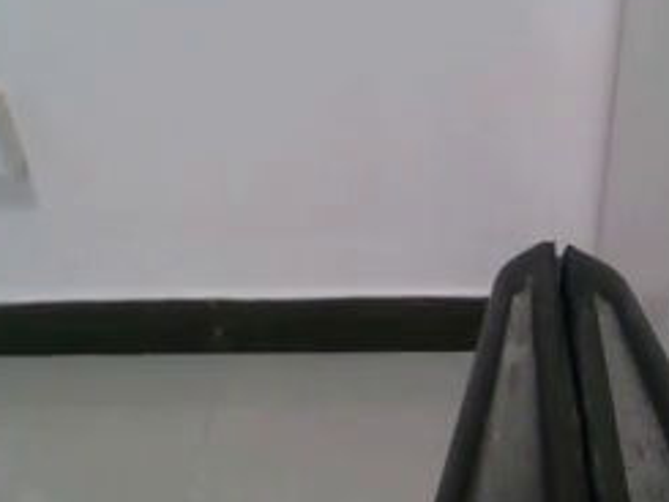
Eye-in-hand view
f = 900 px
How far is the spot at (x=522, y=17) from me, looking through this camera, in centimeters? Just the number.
70.3

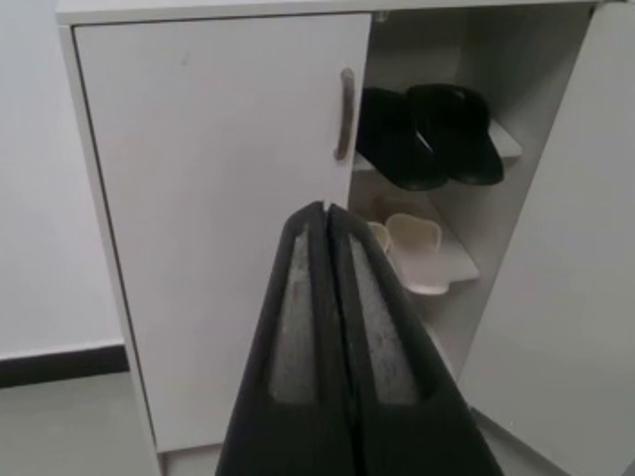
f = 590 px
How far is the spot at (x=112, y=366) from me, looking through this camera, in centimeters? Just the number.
99.5

